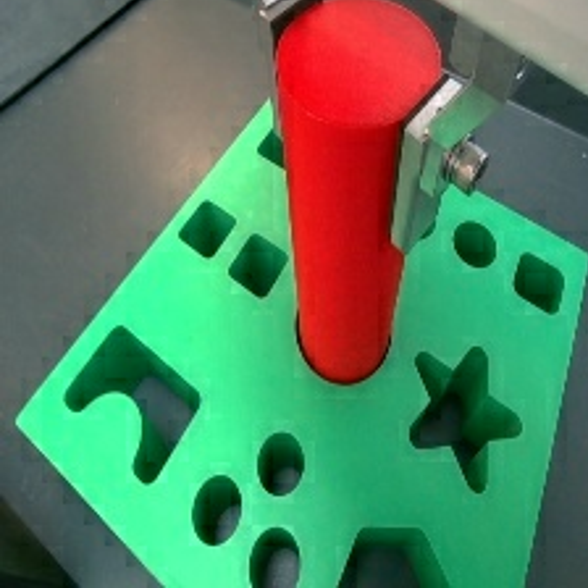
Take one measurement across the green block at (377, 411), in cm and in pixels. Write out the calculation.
True size: about 23.3 cm
Opposite edges: (110, 301), (544, 481)
Size in the image = sqrt((544 - 110)^2 + (481 - 301)^2) = 470 px
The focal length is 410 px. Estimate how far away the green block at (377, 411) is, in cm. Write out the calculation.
Distance = focal length * true size / size in the image = 410 * 23.3 / 470 = 20.3 cm
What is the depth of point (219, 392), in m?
0.206
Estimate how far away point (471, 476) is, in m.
0.212
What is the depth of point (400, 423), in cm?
20.1
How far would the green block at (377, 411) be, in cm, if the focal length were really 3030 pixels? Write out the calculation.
Distance = focal length * true size / size in the image = 3030 * 23.3 / 470 = 150.2 cm
